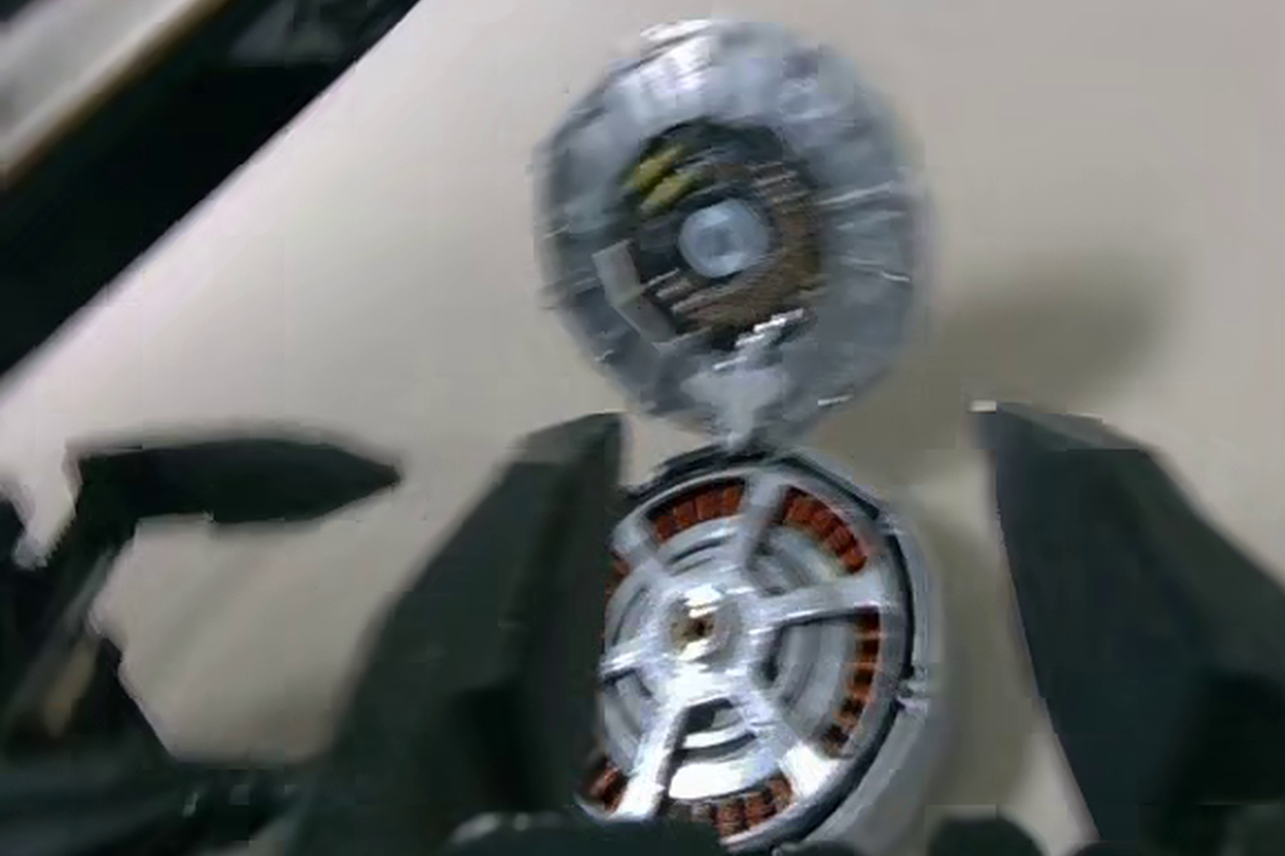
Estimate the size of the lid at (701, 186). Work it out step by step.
Actual span ≈ 8.3 cm
Edges: (609, 71), (862, 387)
Span in pixels = √((862 - 609)² + (387 - 71)²) = 405 px
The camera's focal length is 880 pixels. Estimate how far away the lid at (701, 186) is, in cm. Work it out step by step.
Depth = focal length × actual span / span in pixels = 880 × 8.3 / 405 = 18.0 cm
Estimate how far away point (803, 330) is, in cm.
18.5
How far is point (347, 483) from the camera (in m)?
0.205
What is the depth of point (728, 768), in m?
0.157
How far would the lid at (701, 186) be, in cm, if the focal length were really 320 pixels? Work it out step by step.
Depth = focal length × actual span / span in pixels = 320 × 8.3 / 405 = 6.6 cm
